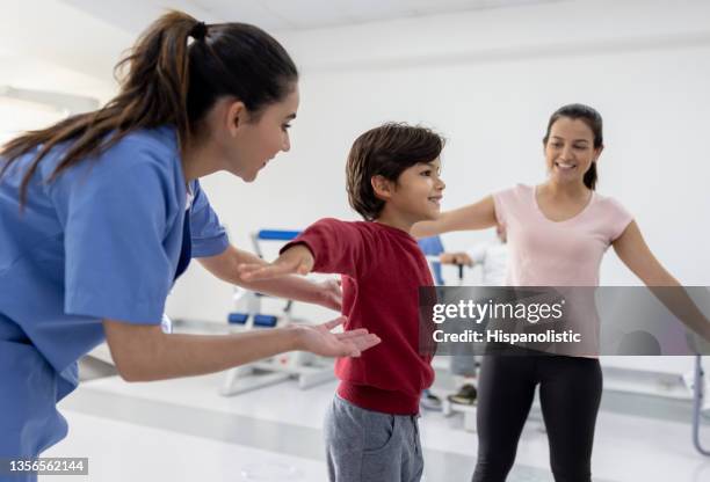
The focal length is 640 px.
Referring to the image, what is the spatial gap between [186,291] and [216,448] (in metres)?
3.18

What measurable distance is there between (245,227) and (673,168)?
3.37 meters

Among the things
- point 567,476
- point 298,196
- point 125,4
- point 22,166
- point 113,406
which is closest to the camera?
point 22,166

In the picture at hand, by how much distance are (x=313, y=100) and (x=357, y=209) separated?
4.18 metres

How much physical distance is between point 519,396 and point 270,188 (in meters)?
4.14

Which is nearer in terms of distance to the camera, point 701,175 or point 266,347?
point 266,347

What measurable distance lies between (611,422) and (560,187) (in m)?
2.65

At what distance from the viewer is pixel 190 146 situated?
0.95m

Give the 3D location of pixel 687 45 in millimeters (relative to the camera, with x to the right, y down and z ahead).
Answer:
(2172, -1278, 4203)

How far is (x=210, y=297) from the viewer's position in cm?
585

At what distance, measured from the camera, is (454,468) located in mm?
2834

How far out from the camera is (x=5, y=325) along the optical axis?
855 mm

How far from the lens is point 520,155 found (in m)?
4.60

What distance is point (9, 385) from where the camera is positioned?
852 millimetres

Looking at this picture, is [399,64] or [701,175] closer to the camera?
[701,175]

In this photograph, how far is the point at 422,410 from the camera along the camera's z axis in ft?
13.2

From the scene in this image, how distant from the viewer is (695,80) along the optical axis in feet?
13.6

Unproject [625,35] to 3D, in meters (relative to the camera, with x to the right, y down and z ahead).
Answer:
(1.78, -1.36, 4.23)

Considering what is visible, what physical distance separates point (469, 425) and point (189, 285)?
10.8ft

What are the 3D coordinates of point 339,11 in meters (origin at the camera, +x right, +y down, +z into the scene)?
(-0.12, -1.74, 4.86)

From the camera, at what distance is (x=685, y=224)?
4129mm

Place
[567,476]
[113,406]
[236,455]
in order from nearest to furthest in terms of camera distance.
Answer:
1. [567,476]
2. [236,455]
3. [113,406]
